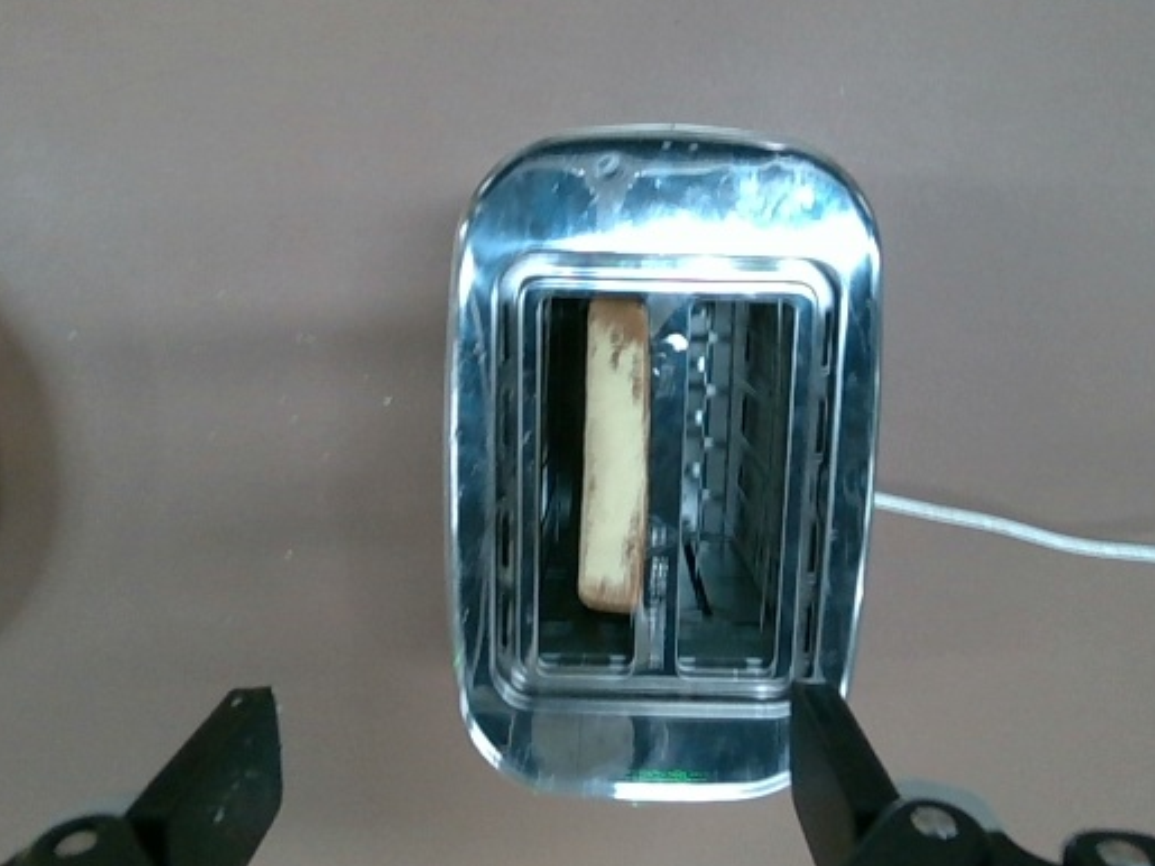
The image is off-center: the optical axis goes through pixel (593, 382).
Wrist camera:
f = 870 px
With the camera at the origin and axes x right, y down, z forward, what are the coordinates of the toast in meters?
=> (0.007, 0.024, 0.304)
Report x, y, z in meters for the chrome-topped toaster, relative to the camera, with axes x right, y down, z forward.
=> (0.022, 0.040, 0.314)
